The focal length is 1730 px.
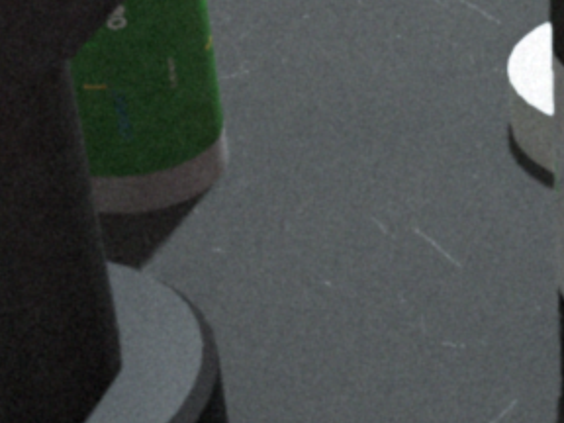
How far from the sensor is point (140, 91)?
60.3cm

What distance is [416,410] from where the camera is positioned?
0.513 m

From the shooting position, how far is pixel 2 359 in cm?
44.9

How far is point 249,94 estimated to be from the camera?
27.44 inches

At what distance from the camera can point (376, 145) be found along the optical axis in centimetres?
65.1

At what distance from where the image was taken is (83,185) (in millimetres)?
454

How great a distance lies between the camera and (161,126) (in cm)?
61.3

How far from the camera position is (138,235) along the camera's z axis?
24.17 inches

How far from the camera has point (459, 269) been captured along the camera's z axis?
0.574 metres
